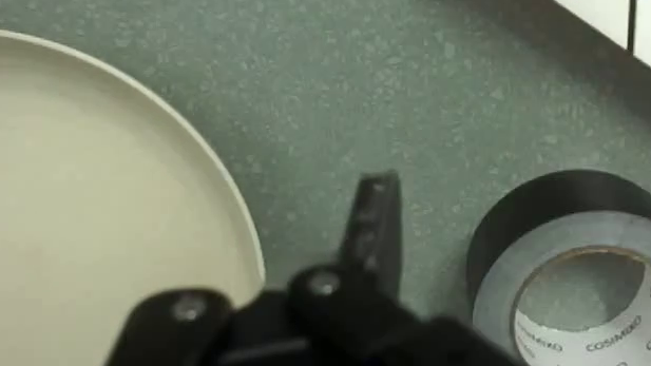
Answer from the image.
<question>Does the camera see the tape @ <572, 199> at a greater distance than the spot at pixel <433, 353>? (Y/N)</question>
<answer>Y</answer>
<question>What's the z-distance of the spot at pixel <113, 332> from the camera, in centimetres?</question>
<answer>44.7 centimetres</answer>
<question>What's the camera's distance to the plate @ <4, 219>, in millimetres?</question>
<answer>429 millimetres</answer>
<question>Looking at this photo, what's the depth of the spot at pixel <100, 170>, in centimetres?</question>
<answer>41.2 centimetres</answer>
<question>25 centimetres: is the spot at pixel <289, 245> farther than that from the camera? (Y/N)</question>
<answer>Y</answer>
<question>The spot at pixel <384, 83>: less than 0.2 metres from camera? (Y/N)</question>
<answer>N</answer>
